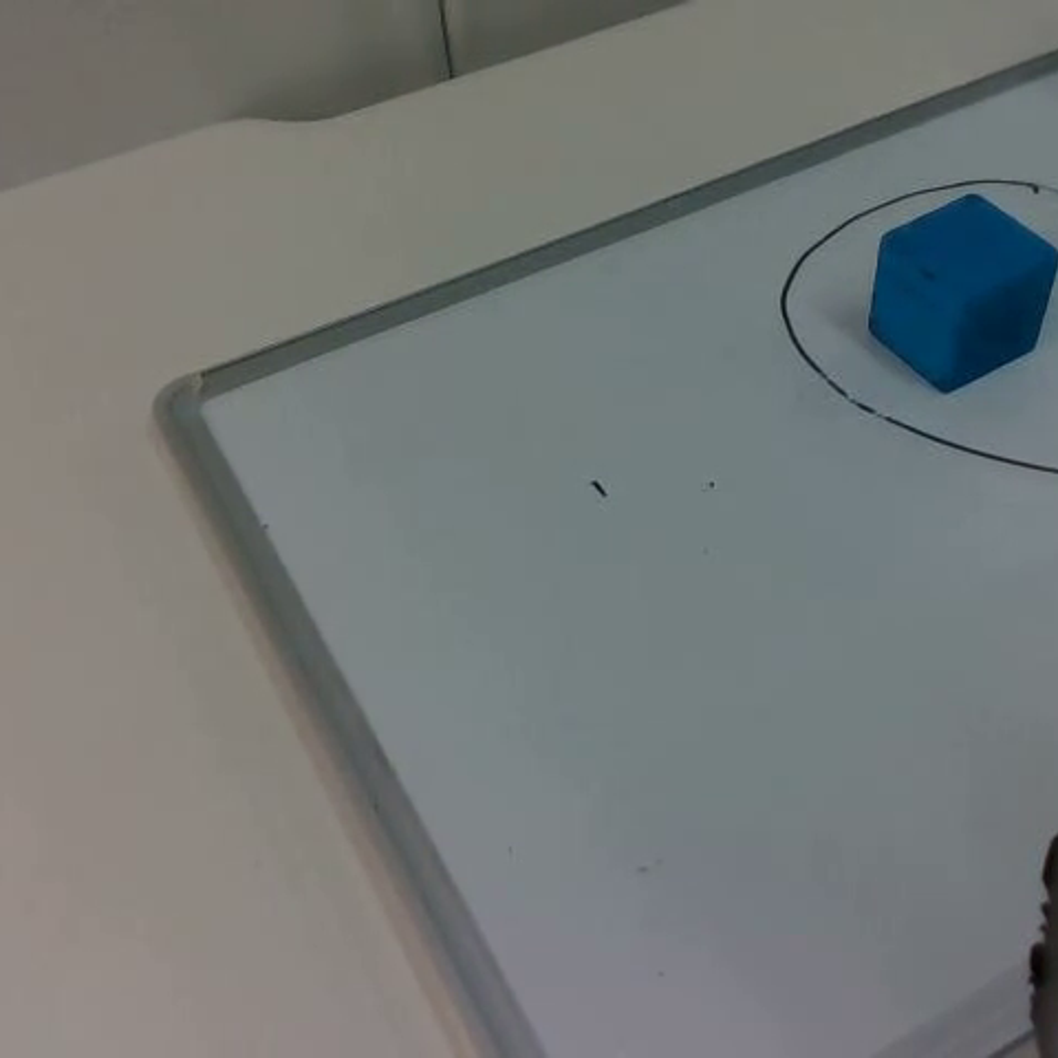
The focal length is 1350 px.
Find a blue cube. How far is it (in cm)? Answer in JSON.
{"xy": [964, 276], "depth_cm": 51.9}
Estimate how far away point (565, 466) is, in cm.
53.6
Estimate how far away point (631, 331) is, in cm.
58.8
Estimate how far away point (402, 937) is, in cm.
41.0
